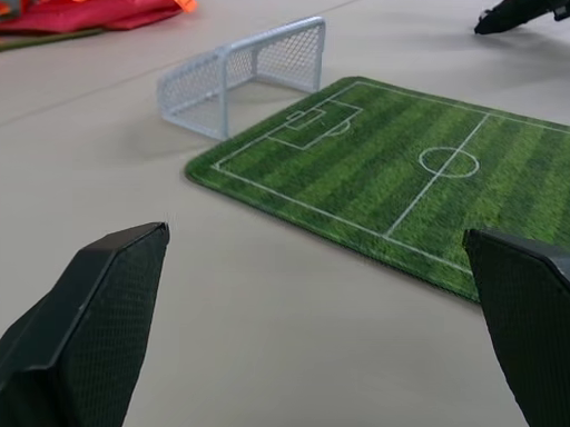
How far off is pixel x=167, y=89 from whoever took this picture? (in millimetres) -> Its depth is about 281 mm.
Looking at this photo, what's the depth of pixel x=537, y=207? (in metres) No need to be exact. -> Somewhere near 0.21 m.
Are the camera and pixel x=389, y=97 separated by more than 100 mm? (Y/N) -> Y.
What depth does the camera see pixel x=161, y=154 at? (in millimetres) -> Roughly 255 mm.
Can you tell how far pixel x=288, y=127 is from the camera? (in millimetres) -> That's 281 mm.
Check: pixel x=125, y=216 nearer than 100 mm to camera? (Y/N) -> N.
